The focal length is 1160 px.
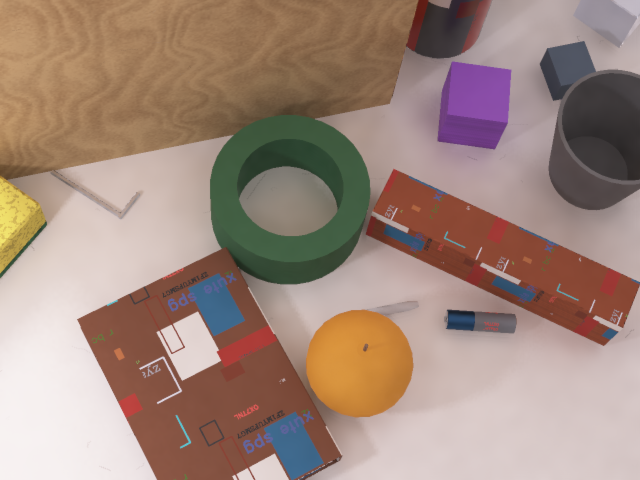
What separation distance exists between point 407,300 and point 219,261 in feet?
0.46

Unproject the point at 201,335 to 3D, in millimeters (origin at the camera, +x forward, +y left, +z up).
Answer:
(812, 83, -67)

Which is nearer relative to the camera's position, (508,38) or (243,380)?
(243,380)

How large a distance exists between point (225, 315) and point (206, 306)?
0.01 m

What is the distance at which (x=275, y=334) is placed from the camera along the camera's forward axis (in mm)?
837

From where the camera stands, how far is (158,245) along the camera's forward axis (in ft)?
2.81

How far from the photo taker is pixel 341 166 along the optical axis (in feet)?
2.74

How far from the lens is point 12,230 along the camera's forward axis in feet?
2.67

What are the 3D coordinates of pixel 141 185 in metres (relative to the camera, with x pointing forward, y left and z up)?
(0.872, 0.134, 0.041)

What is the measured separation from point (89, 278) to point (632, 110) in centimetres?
42.1

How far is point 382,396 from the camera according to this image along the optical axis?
77.1 cm

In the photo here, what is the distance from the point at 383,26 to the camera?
0.80m

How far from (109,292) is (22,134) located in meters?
0.13

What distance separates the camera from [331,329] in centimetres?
78.0

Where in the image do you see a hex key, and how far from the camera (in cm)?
(96, 199), 86.1 cm

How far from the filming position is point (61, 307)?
83.3 centimetres

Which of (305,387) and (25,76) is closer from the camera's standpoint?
(25,76)
